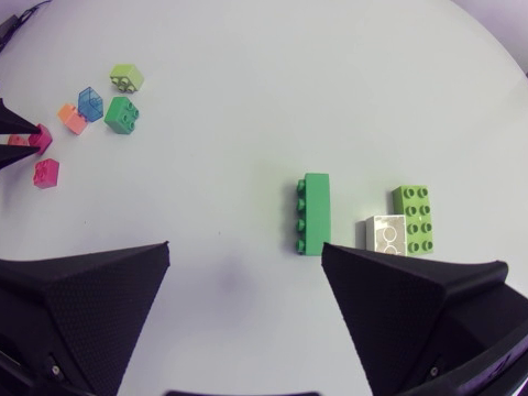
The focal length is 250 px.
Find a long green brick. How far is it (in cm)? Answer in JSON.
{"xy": [317, 211], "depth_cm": 18.0}
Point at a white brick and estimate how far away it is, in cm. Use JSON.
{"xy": [386, 234], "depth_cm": 18.0}
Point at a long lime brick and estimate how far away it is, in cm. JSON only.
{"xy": [416, 217], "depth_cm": 18.2}
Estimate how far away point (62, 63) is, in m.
0.32
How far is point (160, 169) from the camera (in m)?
0.24
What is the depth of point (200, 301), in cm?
19.8
